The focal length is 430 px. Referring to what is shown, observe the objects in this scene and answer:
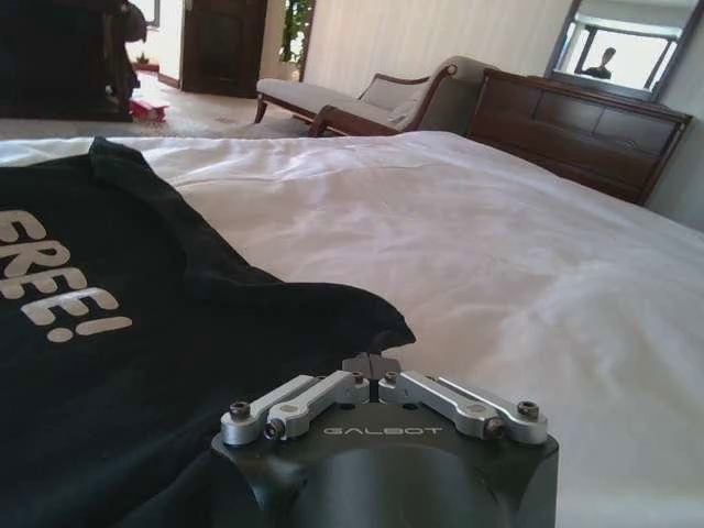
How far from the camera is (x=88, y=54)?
9.362ft

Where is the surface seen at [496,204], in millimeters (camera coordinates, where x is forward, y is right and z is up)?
(774, 270, 114)

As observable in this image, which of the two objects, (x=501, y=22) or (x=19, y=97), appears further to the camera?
(x=501, y=22)

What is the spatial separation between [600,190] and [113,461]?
9.065 feet

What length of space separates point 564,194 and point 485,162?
0.207 metres

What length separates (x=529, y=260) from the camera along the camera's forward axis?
57.2cm

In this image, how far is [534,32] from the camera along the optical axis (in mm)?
2920

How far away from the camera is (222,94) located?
4.755 meters

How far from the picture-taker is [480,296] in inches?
17.91

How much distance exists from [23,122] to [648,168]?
3.587 meters

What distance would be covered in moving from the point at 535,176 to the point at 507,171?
0.261 feet

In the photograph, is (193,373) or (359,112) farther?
(359,112)

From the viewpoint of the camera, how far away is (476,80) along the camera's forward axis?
275.0cm

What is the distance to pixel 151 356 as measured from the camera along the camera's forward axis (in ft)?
0.952

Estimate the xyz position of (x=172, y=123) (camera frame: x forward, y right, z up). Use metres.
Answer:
(3.278, -1.333, 1.100)

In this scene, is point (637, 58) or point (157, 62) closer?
point (637, 58)

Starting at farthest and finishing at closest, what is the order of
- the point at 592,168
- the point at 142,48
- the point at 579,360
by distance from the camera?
1. the point at 142,48
2. the point at 592,168
3. the point at 579,360

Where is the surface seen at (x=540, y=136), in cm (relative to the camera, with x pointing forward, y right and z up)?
(259.1, 117.3, 79.1)

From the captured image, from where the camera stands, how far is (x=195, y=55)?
440.0 cm

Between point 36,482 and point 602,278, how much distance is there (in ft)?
1.934

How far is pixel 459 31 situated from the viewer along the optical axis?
128.02 inches

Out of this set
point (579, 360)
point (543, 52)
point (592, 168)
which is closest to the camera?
point (579, 360)

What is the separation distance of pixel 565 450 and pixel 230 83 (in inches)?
203.85
